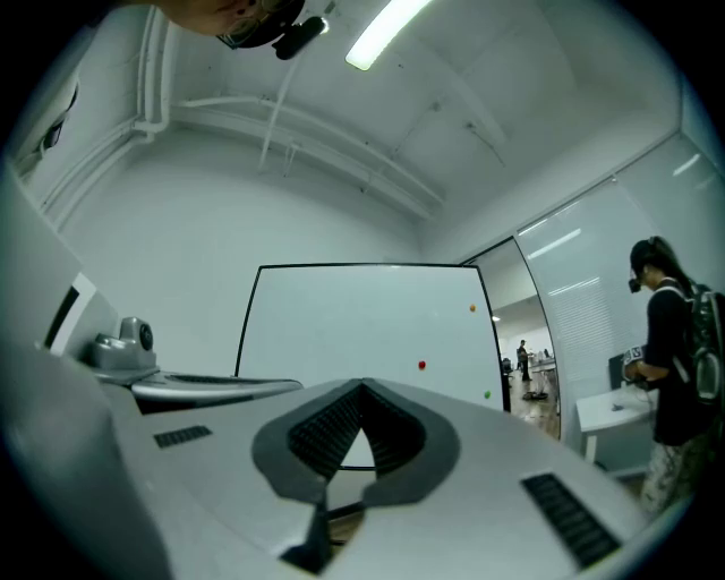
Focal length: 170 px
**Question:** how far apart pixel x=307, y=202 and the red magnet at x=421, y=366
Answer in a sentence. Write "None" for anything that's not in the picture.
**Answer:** The estimated distance from the red magnet at x=421, y=366 to pixel x=307, y=202 is 1.82 metres.

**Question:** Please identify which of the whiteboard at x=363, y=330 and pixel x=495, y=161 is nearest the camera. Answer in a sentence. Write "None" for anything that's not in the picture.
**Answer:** The nearer to the camera, of the whiteboard at x=363, y=330 and pixel x=495, y=161, is the whiteboard at x=363, y=330.

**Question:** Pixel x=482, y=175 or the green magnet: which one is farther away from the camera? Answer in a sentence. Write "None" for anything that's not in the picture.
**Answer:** Comparing the green magnet and pixel x=482, y=175, the more distant object is pixel x=482, y=175.

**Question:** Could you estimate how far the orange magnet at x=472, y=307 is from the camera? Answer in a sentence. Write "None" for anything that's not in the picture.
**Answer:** The picture puts the orange magnet at x=472, y=307 at a depth of 0.74 metres.

